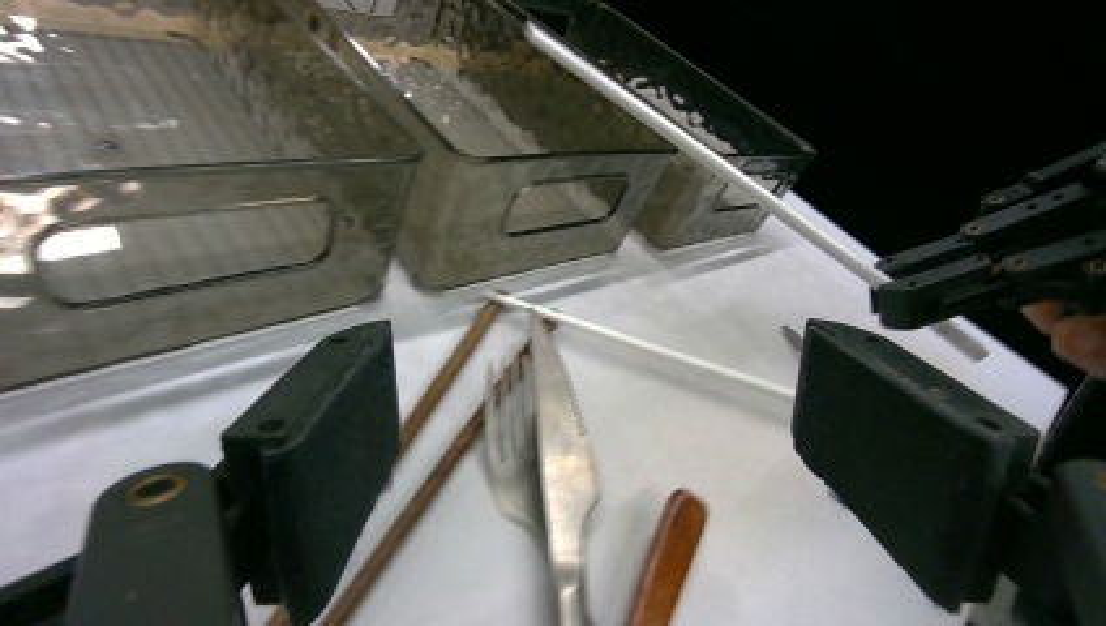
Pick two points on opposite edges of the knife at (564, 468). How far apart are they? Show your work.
Real size ~ 2.1 cm
Edge pixels: (540, 470), (594, 466)
Apparent size = sqrt((594 - 540)**2 + (470 - 466)**2) = 54 px
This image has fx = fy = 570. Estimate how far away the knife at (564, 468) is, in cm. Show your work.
Depth = focal length * real size / apparent size = 570 * 2.1 / 54 = 22.2 cm
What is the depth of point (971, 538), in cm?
6.8
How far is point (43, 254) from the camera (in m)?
0.15
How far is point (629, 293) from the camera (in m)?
0.34
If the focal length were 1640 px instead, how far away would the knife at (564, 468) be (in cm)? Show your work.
Depth = focal length * real size / apparent size = 1640 * 2.1 / 54 = 63.8 cm
